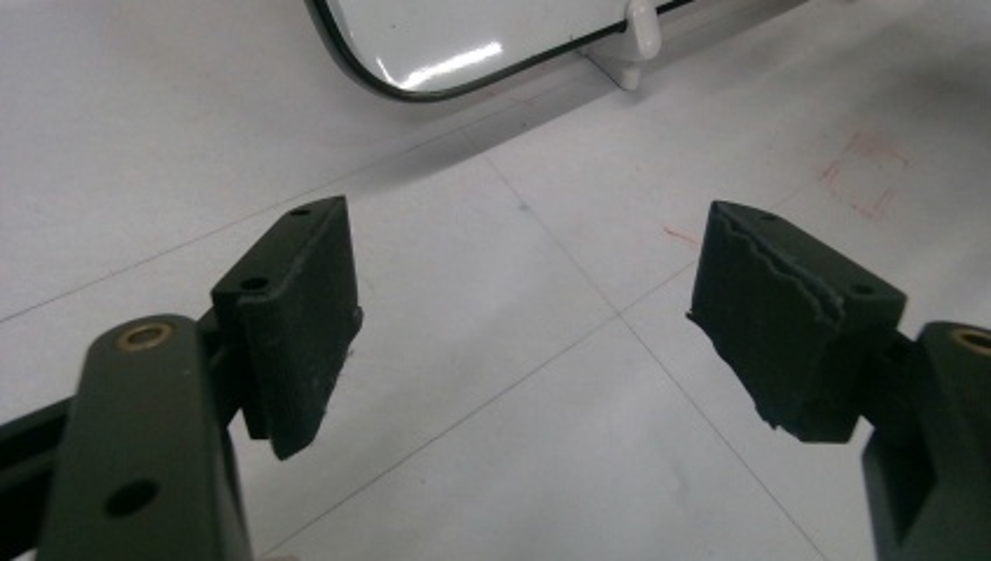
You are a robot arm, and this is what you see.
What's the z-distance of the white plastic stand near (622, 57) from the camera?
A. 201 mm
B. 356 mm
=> A
